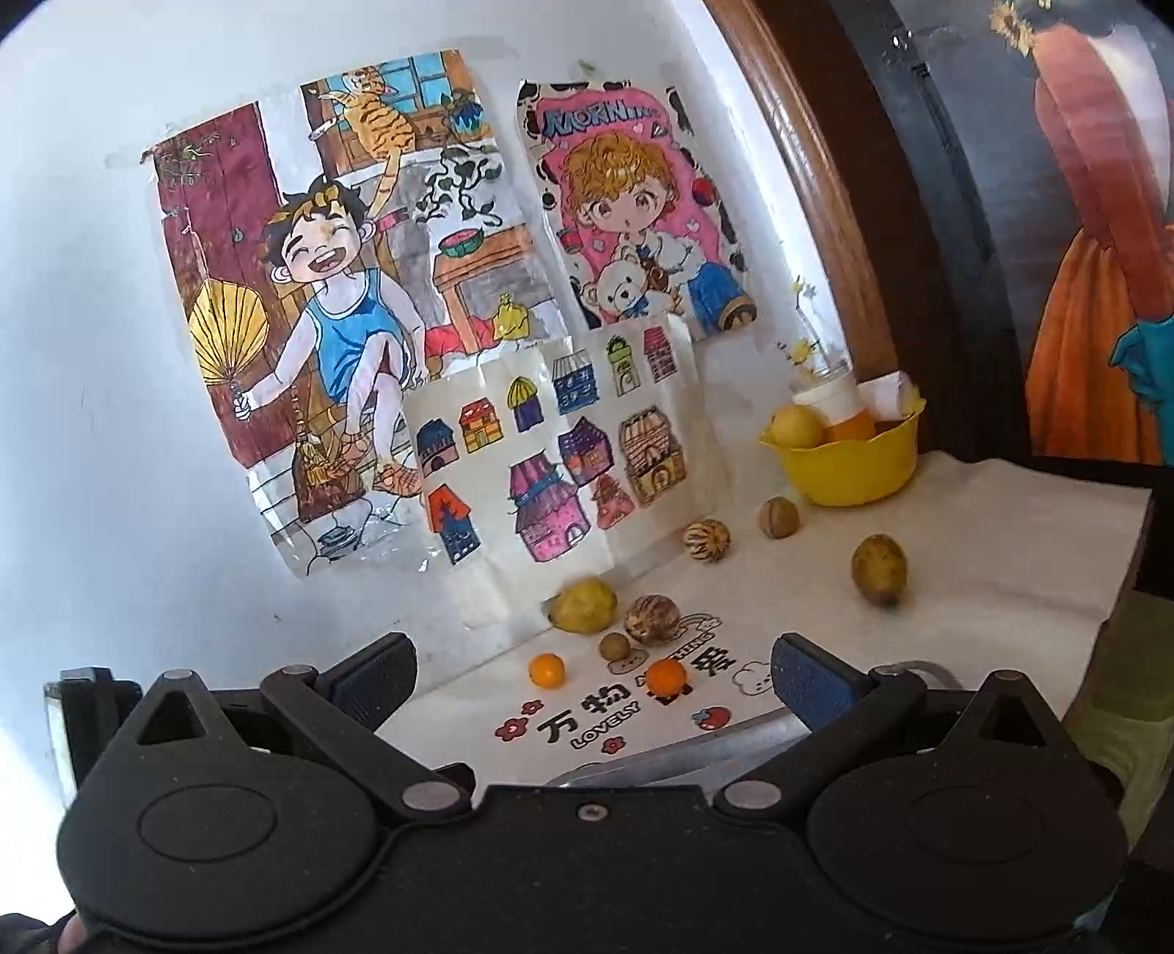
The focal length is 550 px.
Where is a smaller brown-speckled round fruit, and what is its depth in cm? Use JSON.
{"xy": [654, 617], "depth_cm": 49.2}
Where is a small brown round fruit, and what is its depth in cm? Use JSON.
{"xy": [613, 647], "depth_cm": 50.6}
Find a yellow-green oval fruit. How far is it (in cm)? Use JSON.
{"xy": [878, 561], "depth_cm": 41.9}
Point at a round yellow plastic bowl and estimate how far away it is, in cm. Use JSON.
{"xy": [845, 472], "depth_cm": 56.2}
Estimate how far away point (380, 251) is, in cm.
48.2
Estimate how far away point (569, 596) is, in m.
0.562
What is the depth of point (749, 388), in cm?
69.3
